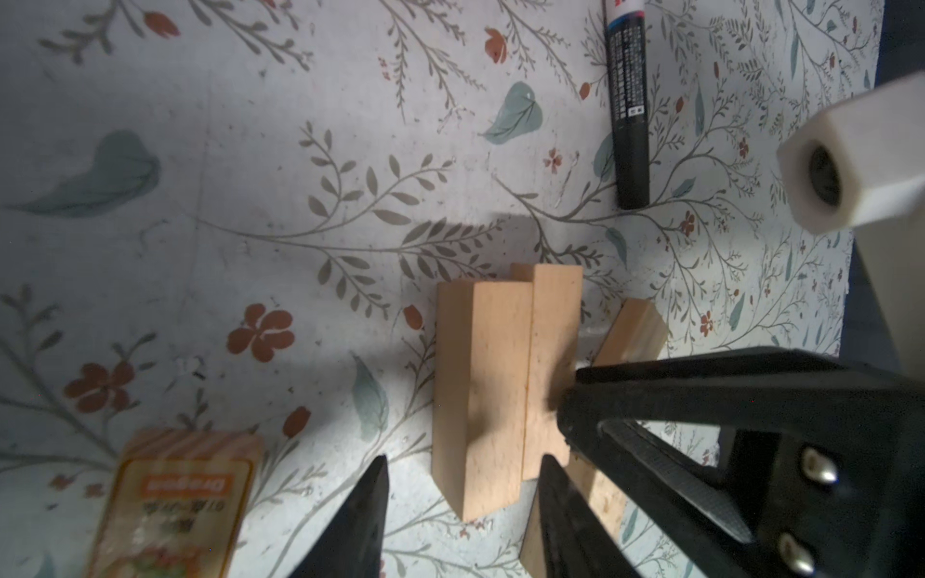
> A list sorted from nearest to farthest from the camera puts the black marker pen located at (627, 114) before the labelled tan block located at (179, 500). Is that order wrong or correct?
wrong
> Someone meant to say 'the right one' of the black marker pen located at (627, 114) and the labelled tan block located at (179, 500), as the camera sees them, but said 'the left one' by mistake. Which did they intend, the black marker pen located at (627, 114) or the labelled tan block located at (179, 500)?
the black marker pen
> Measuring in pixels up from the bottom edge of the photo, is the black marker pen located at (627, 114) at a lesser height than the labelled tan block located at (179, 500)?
no
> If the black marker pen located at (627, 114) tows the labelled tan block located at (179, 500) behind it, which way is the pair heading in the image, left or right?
right
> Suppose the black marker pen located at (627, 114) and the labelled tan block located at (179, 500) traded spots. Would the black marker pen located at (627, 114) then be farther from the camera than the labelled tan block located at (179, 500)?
no
